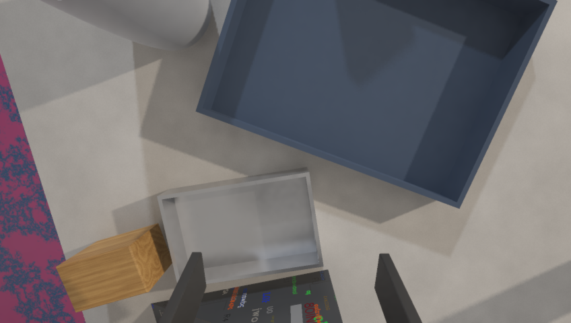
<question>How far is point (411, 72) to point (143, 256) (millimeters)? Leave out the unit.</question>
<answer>232</answer>
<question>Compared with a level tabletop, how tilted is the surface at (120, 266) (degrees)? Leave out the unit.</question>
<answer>0</answer>
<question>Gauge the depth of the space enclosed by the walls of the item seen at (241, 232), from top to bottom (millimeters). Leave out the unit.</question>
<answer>20</answer>
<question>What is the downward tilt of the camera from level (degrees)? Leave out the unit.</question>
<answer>82</answer>
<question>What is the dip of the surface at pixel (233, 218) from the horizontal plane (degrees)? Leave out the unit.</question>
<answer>0</answer>
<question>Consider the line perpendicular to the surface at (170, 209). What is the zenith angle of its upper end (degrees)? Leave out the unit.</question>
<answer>90</answer>
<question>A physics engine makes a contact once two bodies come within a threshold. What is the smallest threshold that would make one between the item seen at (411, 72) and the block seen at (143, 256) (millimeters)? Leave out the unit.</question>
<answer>97</answer>
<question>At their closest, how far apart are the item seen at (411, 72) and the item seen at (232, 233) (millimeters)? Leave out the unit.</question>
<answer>13</answer>
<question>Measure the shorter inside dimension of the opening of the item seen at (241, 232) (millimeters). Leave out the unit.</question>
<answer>66</answer>
